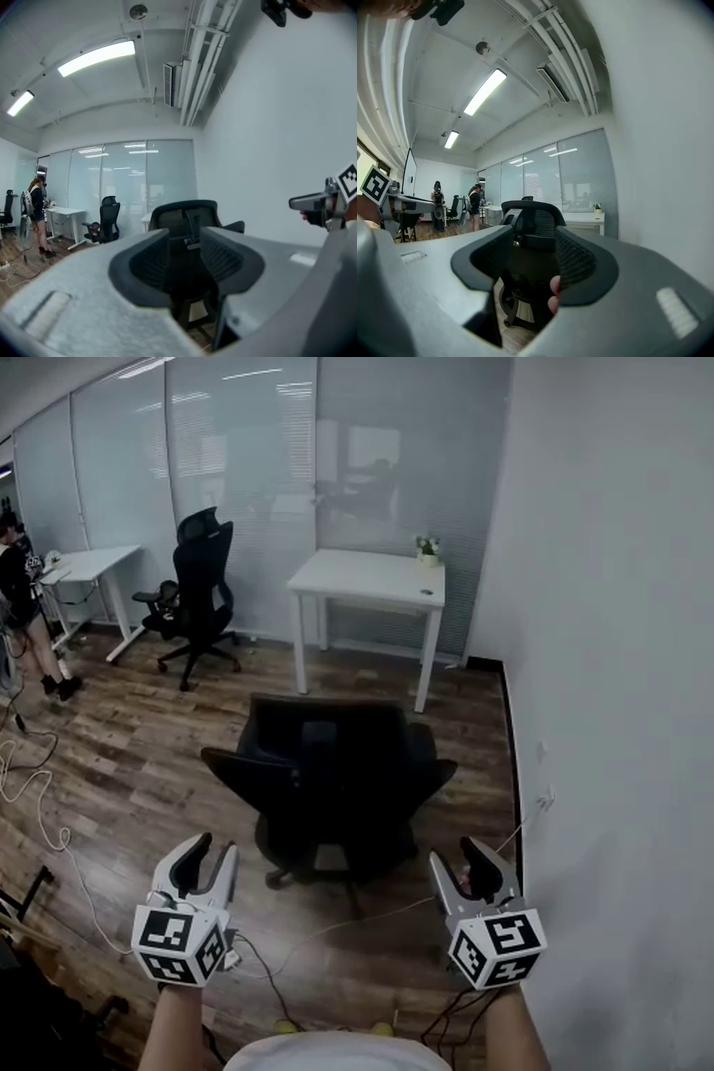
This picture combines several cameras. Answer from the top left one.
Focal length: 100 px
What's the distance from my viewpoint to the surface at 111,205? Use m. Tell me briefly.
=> About 1.57 metres.
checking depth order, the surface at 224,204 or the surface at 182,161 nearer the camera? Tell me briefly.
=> The surface at 224,204, I think.
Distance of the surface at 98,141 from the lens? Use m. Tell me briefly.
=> Roughly 2.11 metres from the viewpoint.
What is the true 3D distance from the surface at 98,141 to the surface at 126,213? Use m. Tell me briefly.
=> About 1.83 metres apart.
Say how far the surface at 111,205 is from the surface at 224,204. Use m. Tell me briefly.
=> approx 1.85 metres
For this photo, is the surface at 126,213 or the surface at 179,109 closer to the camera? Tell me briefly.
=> Going with the surface at 126,213.
